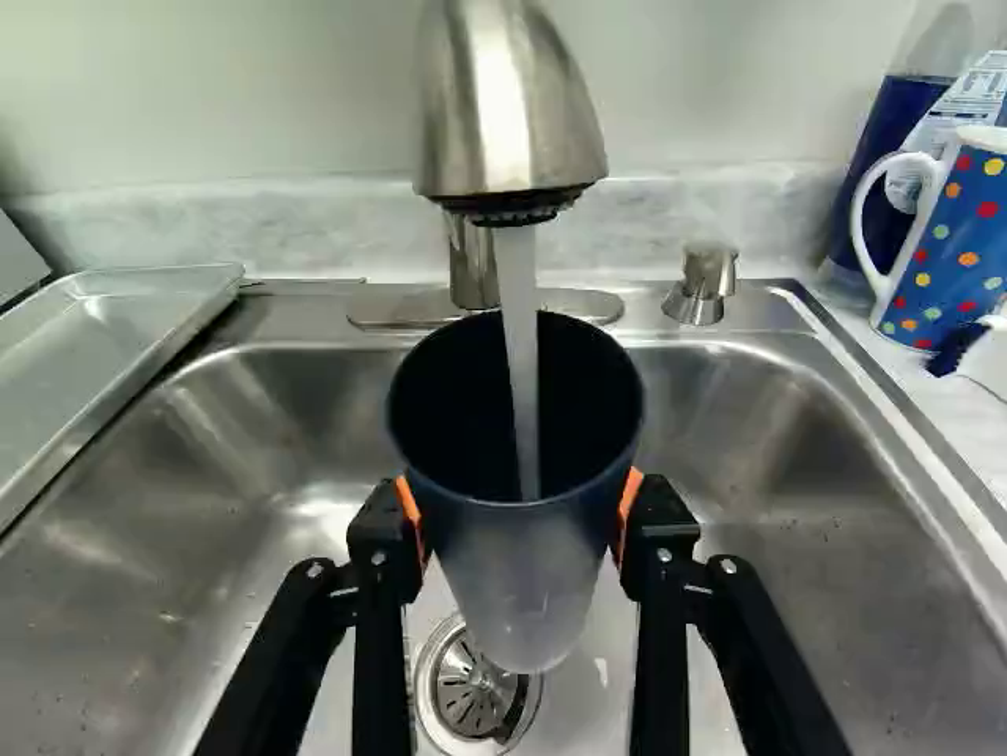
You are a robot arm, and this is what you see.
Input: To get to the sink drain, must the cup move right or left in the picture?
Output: left
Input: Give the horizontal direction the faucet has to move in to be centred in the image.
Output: left
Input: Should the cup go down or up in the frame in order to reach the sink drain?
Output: down
